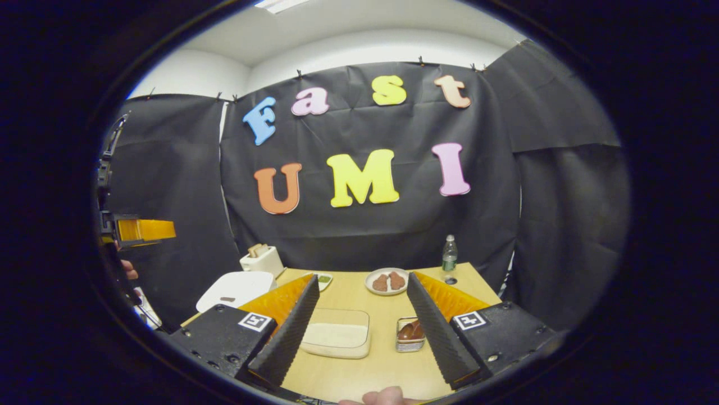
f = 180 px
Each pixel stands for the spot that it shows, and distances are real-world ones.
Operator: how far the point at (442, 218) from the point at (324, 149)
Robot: 76.2 cm
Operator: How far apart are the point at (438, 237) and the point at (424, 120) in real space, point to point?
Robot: 72.8 cm
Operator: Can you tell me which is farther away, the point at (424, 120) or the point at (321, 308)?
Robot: the point at (424, 120)
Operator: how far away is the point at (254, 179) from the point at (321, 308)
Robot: 89.2 cm
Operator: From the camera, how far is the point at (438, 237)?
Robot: 88.2 cm
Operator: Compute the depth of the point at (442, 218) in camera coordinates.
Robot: 87.0 cm
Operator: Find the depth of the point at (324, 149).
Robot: 93.1 cm
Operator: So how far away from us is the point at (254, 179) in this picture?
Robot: 95.8 cm
